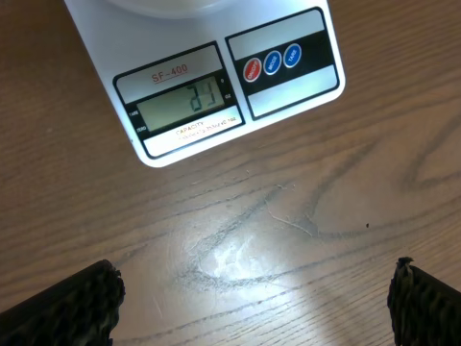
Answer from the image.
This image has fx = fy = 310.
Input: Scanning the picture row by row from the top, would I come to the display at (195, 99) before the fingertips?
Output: Yes.
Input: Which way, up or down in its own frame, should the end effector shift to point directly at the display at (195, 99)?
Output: Up.
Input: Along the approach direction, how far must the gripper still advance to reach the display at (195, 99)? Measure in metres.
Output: 0.128 metres.
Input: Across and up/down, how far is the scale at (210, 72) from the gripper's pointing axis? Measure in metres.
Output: Left: 0.030 metres; up: 0.043 metres.
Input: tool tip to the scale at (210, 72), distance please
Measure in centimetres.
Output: 14.3 centimetres.
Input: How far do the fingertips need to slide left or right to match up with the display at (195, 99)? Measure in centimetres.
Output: Left: 4.0 centimetres.
